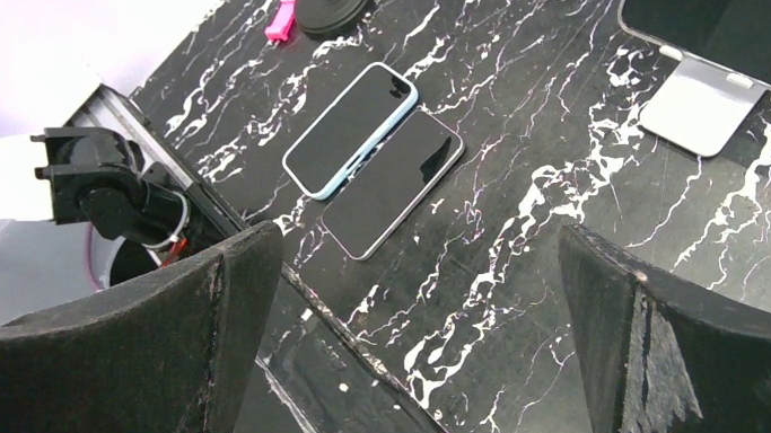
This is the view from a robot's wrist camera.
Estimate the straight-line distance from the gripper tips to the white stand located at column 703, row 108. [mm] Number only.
323
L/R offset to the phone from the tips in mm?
209 to the right
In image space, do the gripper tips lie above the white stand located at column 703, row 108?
no
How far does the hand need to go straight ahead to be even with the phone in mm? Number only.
194
